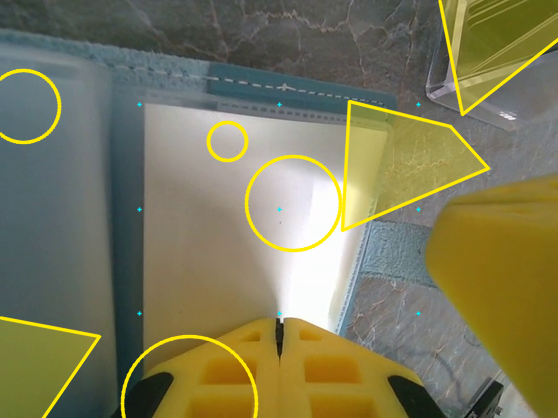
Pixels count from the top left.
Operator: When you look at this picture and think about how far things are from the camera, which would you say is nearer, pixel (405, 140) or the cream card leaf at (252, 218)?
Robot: the cream card leaf at (252, 218)
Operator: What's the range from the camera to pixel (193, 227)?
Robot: ~6.7 cm
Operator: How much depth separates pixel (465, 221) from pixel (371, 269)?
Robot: ~3.2 cm
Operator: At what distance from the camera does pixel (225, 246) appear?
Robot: ~7.3 cm
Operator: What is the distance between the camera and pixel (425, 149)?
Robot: ~13.9 cm
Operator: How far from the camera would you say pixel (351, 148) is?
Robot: ~8.7 cm
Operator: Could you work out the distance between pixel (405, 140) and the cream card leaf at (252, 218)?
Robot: ~8.0 cm
